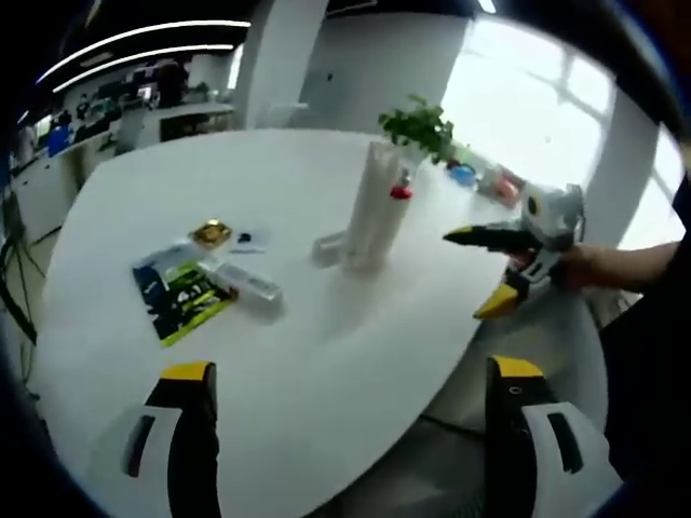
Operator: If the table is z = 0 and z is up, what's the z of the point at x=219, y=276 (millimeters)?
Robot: Roughly 27mm
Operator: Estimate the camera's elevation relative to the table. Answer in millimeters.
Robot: Roughly 232mm
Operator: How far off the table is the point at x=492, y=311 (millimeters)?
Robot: Roughly 108mm
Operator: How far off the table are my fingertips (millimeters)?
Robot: Roughly 116mm
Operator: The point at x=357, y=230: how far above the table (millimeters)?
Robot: Roughly 72mm
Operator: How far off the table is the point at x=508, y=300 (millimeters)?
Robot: Roughly 124mm
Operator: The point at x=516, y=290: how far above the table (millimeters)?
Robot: Roughly 133mm
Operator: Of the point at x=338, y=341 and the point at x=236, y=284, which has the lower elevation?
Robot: The point at x=338, y=341
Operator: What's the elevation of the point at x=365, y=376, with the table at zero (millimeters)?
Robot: Roughly 0mm
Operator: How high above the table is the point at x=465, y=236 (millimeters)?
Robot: Roughly 107mm
